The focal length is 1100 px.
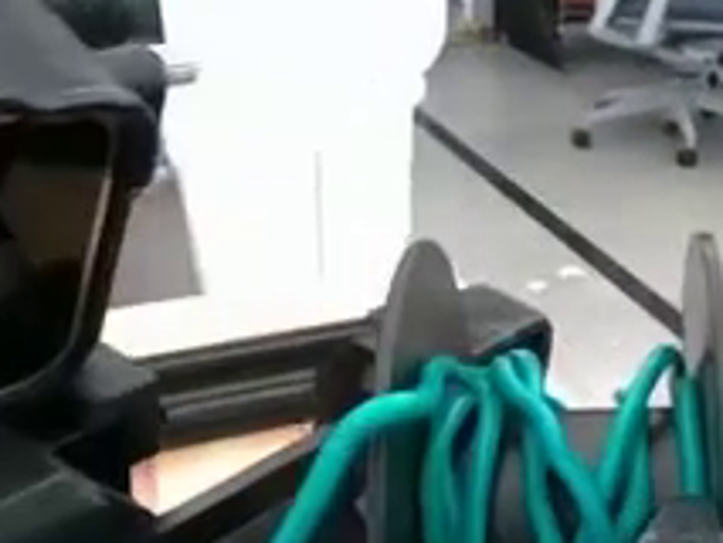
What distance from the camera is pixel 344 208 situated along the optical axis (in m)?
1.910

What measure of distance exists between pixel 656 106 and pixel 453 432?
138.80 inches

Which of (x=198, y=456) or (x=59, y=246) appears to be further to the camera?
(x=198, y=456)

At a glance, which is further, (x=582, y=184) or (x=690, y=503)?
(x=582, y=184)

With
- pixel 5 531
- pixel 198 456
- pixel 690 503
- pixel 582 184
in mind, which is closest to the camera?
pixel 690 503

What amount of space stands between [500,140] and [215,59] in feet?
6.518

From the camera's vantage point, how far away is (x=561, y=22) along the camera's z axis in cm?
423.4

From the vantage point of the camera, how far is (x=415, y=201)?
315.2 centimetres

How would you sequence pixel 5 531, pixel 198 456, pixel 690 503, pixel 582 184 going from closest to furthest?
pixel 690 503 < pixel 5 531 < pixel 198 456 < pixel 582 184

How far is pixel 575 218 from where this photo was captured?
2947 millimetres

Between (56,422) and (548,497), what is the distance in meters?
0.064

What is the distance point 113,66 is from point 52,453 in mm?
47

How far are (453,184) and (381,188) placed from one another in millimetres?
1352

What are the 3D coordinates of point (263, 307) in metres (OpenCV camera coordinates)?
(-0.057, 0.023, 0.719)

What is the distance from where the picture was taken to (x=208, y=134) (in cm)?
178.9

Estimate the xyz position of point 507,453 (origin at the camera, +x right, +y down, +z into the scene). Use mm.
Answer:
(17, 21, 124)

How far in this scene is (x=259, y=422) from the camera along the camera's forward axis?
590 millimetres

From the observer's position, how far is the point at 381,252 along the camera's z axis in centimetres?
200.2

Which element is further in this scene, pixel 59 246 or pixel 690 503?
pixel 59 246

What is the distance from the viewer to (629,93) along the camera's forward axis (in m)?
3.672

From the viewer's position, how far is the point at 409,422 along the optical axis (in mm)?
124

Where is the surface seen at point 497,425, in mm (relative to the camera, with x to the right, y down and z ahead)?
(15, 17, 124)

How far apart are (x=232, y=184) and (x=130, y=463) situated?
169.4cm
